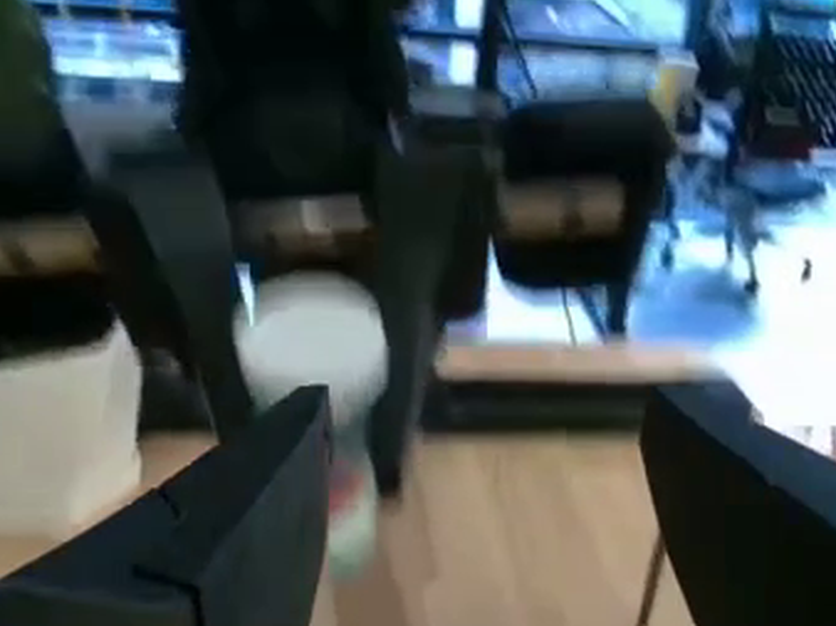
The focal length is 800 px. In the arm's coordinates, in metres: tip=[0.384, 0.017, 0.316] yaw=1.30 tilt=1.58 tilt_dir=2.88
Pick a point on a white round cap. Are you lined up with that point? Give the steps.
White round cap: pixel (312, 337)
Going straight down, the gripper lands: below the image
Error right in the image ≈ -0.031 m
Error up in the image ≈ 0.040 m
Image right, in the arm's axes = (cos(yaw), sin(yaw)) = (cos(1.30), sin(1.30)) = (0.267, 0.964)
Image up, in the arm's axes = (-sin(yaw), cos(yaw)) = (-0.964, 0.267)
Move = error right * image right + error up * image up = -0.031 * (0.267, 0.964) + 0.040 * (-0.964, 0.267) = (-0.047, -0.019) m
New position = tip + move = (0.384, 0.017) + (-0.047, -0.019) = (0.337, -0.002) m
Length of the move = sqrt((-0.047)^2 + (-0.019)^2) = 0.051 m
Lined up (within 0.02 m)? 0.051 >= 0.02, so no
